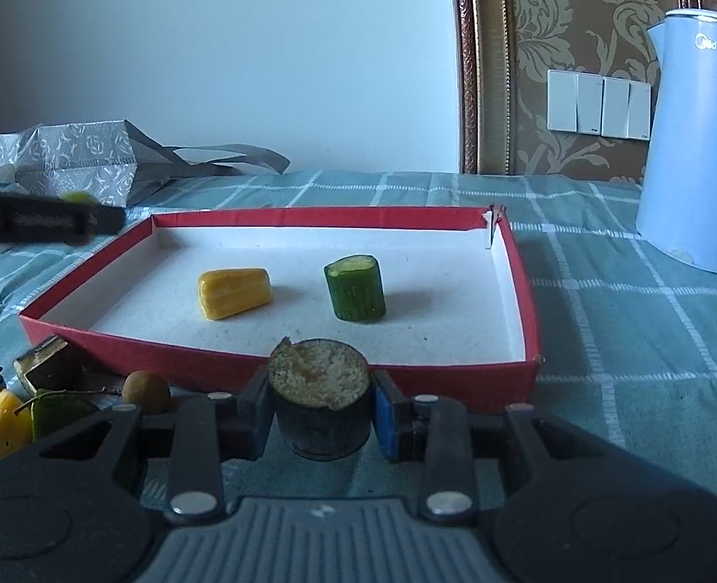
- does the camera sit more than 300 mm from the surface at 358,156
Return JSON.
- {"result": true}
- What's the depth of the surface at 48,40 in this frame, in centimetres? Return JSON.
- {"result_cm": 68.0}
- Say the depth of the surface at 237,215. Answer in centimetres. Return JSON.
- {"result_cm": 37.0}
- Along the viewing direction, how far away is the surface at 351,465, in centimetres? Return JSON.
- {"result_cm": 17.9}
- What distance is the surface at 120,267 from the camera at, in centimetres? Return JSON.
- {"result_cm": 33.1}
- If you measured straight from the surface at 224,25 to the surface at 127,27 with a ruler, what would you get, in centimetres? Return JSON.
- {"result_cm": 22.9}
